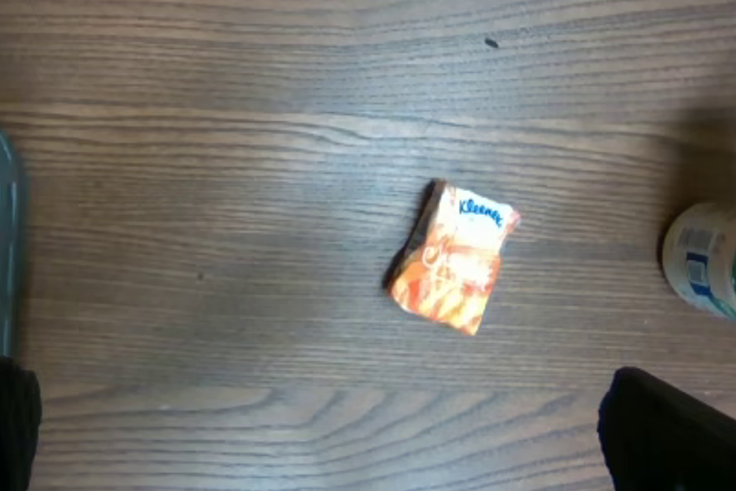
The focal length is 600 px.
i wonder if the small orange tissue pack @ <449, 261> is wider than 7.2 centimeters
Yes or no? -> no
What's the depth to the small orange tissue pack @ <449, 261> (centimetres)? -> That's 32.3 centimeters.
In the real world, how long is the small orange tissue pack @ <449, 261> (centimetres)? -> That's around 7.2 centimeters.
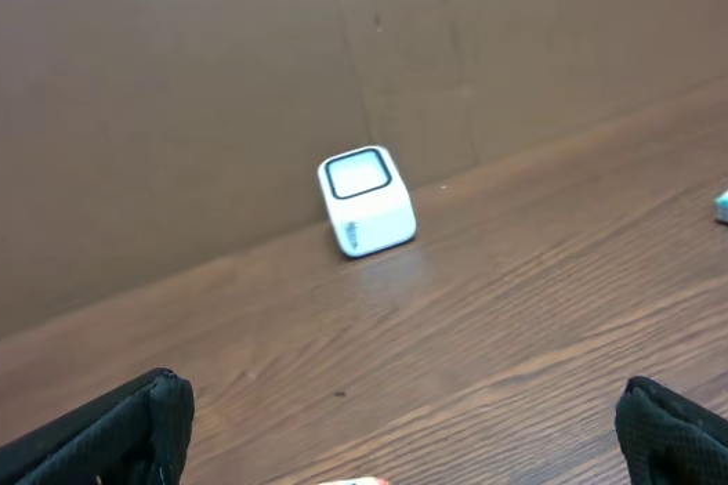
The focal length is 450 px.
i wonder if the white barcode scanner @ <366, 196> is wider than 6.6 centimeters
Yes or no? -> yes
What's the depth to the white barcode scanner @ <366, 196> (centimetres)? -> That's 50.0 centimeters.
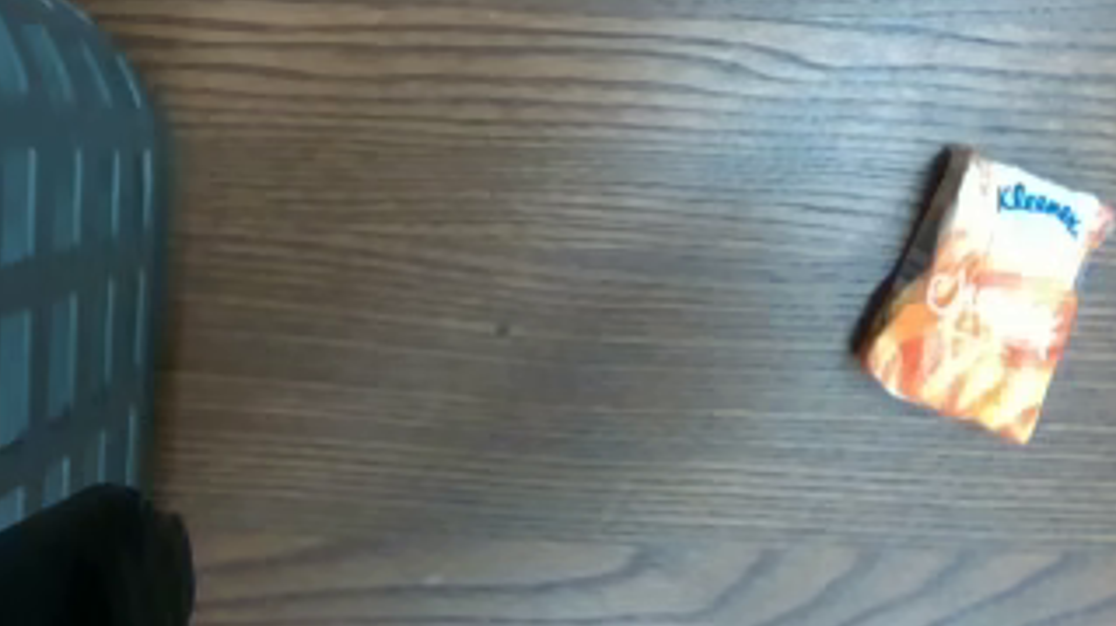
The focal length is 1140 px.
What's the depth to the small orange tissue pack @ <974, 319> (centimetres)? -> That's 32.4 centimeters.
